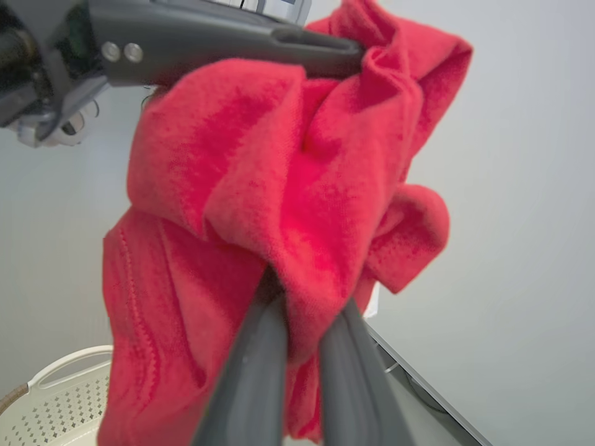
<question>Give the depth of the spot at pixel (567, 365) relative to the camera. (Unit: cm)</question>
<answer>47.9 cm.</answer>
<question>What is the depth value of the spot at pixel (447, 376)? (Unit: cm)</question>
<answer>62.9 cm.</answer>
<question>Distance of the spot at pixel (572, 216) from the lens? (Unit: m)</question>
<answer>0.443 m.</answer>
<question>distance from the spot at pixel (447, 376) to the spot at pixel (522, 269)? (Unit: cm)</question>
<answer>28.6 cm.</answer>
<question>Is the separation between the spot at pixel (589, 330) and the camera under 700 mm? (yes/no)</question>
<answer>Yes.</answer>
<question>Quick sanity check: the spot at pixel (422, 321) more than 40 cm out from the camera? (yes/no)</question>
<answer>Yes.</answer>
